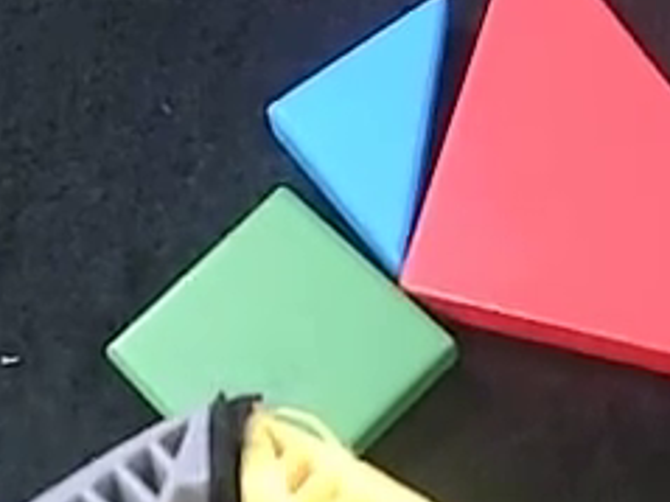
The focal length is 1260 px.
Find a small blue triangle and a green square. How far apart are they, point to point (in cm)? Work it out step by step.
Small blue triangle: at (354, 124), depth ≈ 17.9 cm
Green square: at (284, 318), depth ≈ 16.9 cm
Gap in the image plane ≈ 2.8 cm
Depth gap = 17.9 − 16.9 = 1.0 cm
Straight-line distance = √(gap in the image plane² + depth gap²) = √(2.8² + 1.0²) = 3.0 cm
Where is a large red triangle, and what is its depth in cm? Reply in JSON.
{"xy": [590, 222], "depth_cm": 16.7}
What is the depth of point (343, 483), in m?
0.12
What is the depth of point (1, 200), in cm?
19.5
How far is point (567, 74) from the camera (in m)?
0.18
